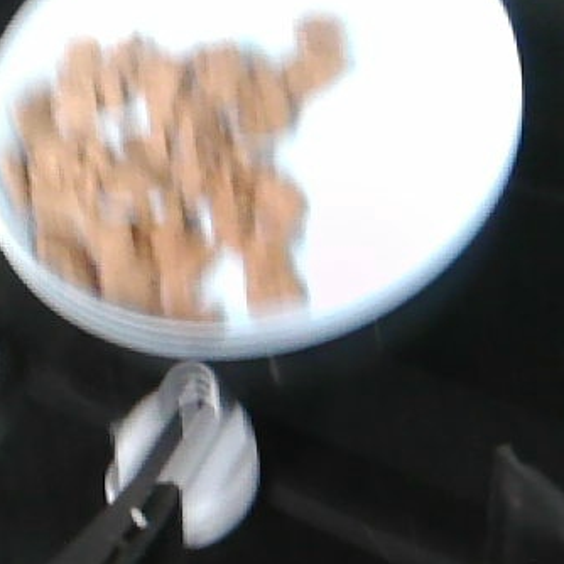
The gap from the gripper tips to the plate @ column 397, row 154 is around 8in.
